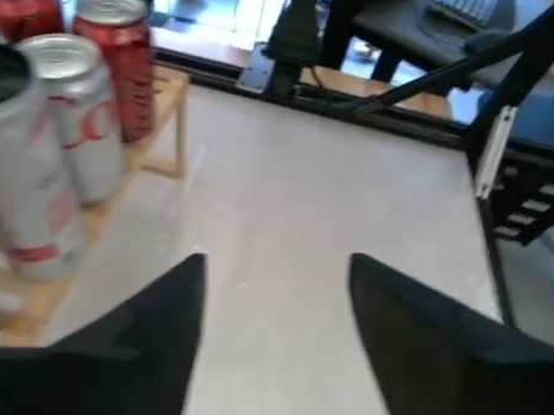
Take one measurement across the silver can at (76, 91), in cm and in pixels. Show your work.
Real size ≈ 12.8 cm
Endpoints: (53, 34), (117, 190)
Apparent size = √((117 - 53)² + (190 - 34)²) = 169 px
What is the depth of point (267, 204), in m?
0.582
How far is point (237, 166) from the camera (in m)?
0.623
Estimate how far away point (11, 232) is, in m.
0.232
